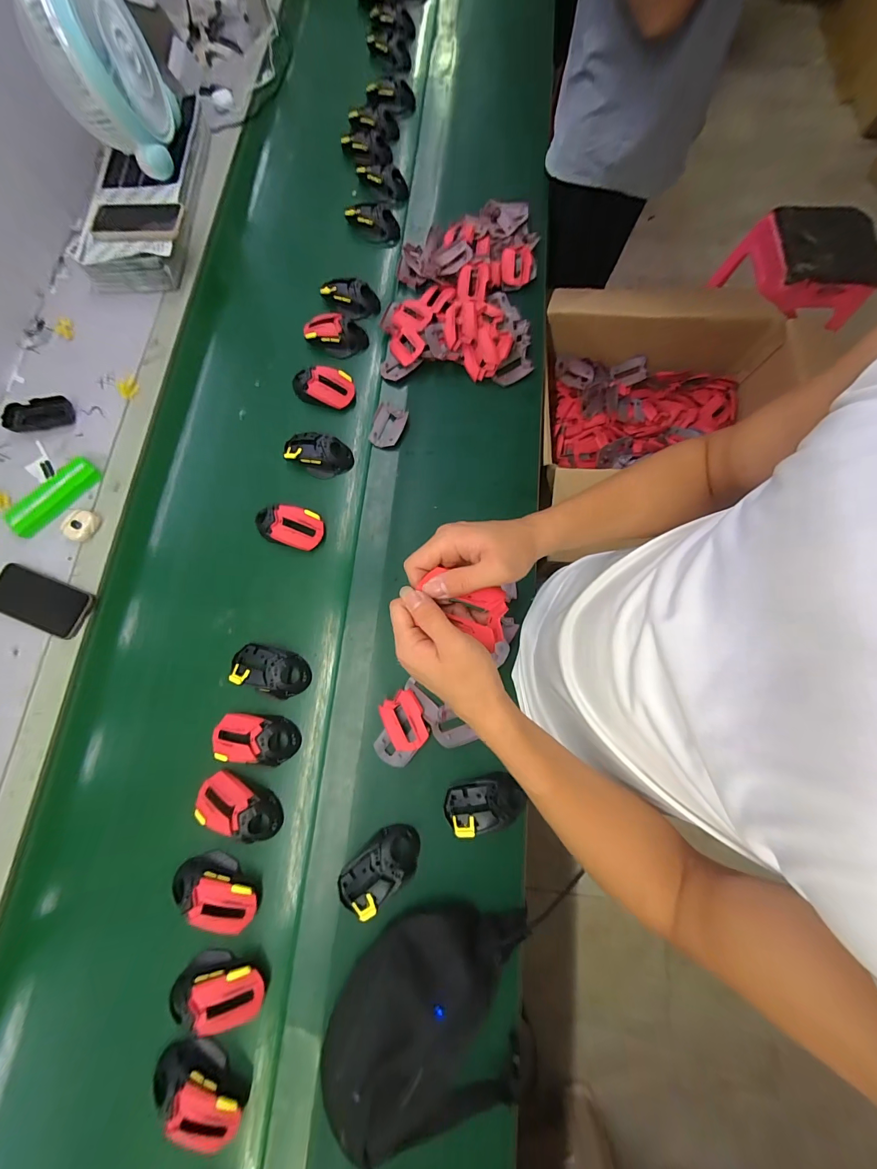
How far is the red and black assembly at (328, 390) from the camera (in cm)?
70.2
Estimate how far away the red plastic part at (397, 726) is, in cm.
56.5
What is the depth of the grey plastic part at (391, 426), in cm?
69.3
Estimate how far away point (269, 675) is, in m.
0.567
